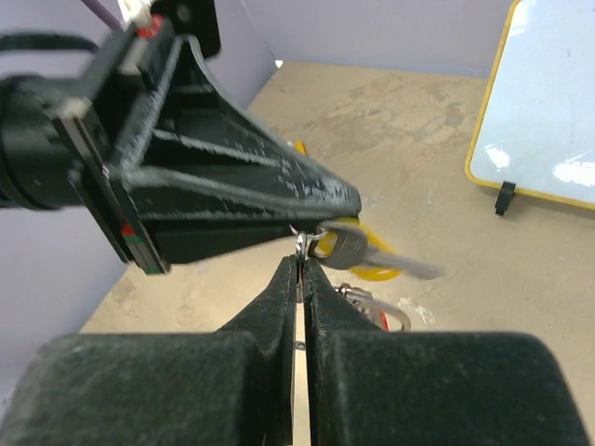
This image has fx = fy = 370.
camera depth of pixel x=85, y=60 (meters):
0.526
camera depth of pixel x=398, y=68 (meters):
0.624
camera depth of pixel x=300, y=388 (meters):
0.115
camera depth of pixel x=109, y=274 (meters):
0.669
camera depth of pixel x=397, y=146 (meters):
0.540
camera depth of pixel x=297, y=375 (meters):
0.105
